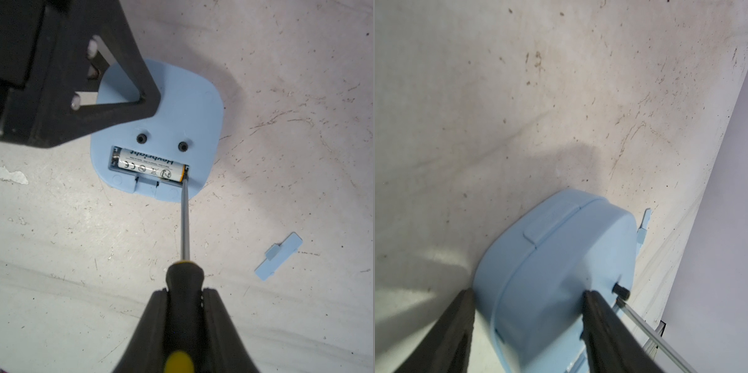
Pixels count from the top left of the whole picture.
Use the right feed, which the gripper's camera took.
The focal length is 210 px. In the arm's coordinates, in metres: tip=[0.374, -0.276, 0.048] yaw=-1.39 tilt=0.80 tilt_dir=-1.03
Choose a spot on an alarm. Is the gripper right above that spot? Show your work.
Alarm: at (561, 264)
Spot straight below the gripper: (531, 302)
Offset right in the image ~ 0.002 m
Offset up in the image ~ 0.023 m
Image right, in the arm's axes = (cos(yaw), sin(yaw)) = (cos(-1.39), sin(-1.39)) = (0.180, -0.984)
Image up, in the arm's axes = (-sin(yaw), cos(yaw)) = (0.984, 0.180)
Move = offset right * image right + offset up * image up = 0.002 * (0.180, -0.984) + 0.023 * (0.984, 0.180) = (0.023, 0.002) m
New position = tip + move = (0.374, -0.276) + (0.023, 0.002) = (0.397, -0.274) m
Length of the move = sqrt(0.023**2 + 0.002**2) = 0.023 m
Lined up (within 0.02 m)? 0.023 >= 0.02, so no
